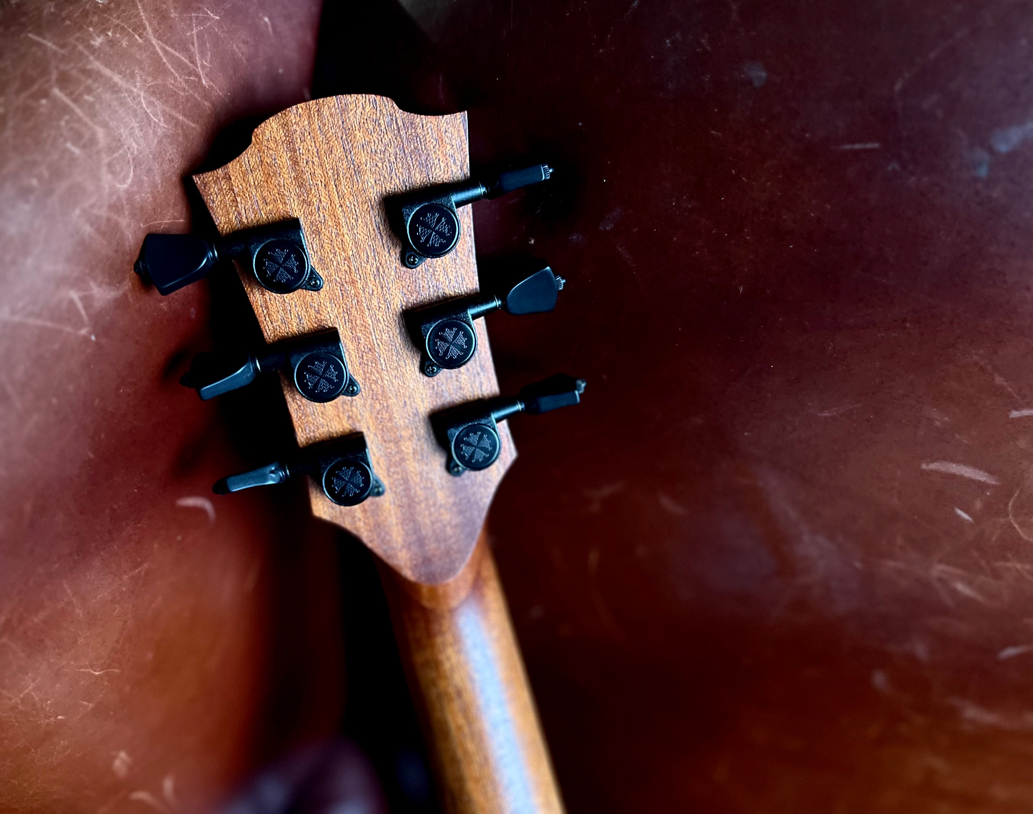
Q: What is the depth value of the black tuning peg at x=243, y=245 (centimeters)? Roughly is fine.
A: About 38 centimeters from the camera.
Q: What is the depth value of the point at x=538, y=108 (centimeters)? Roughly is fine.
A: About 41 centimeters from the camera.
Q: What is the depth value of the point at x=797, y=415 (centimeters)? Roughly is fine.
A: About 44 centimeters from the camera.
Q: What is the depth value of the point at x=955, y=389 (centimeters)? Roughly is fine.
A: About 41 centimeters from the camera.
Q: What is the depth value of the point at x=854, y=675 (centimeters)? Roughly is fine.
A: About 50 centimeters from the camera.
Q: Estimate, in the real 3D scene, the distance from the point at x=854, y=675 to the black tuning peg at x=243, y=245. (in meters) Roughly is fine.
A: About 0.29 meters, straight-line.
